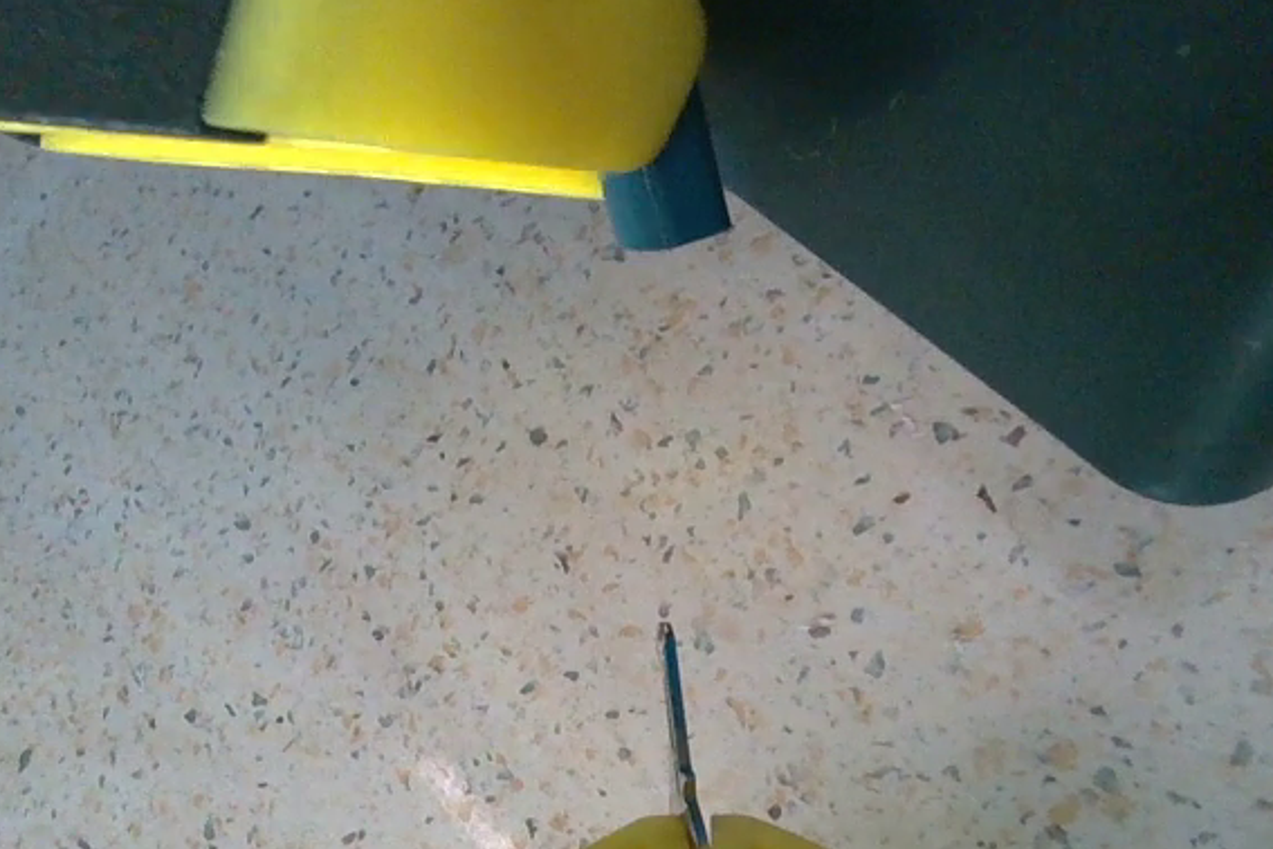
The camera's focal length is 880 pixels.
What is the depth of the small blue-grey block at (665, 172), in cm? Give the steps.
Real size ≈ 1.1 cm
Edge pixels: (605, 186), (715, 161)
Size in the image = √((715 − 605)² + (186 − 161)²) = 113 px
Depth = focal length × real size ÷ size in the image = 880 × 1.1 ÷ 113 = 8.6 cm
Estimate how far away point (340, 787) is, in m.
0.157
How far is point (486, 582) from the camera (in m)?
0.156
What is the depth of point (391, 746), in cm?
15.5
